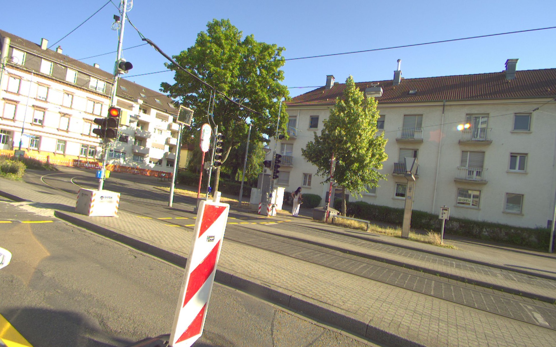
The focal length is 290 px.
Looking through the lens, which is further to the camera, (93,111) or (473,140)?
(93,111)

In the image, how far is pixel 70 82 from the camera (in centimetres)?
4161

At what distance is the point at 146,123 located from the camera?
2061 inches

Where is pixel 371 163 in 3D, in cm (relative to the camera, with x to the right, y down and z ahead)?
(465, -87, 1433)

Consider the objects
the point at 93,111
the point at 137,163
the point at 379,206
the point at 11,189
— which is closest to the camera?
the point at 11,189

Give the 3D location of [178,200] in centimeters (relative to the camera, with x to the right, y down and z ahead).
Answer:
(-604, 111, 1715)

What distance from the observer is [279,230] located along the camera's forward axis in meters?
10.2

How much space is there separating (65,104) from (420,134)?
46669mm

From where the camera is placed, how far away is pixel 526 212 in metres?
20.4

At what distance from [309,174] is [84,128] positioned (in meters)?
36.5

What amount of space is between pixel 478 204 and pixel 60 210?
25433 mm

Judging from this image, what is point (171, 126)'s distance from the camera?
54.9 meters

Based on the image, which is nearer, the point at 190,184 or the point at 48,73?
the point at 190,184

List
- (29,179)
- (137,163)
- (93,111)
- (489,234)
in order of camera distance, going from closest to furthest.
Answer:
(29,179) < (489,234) < (93,111) < (137,163)

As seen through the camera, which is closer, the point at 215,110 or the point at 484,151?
the point at 215,110

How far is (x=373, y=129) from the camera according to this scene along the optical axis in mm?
16135

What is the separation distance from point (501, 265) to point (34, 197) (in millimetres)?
15325

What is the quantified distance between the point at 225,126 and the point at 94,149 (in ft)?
118

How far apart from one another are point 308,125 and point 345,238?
1960 cm

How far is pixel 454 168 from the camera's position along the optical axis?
22797 millimetres

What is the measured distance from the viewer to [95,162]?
3942cm

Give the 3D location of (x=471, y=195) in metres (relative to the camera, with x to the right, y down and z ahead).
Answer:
(14.98, 1.02, 22.25)

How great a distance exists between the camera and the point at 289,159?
2951 cm
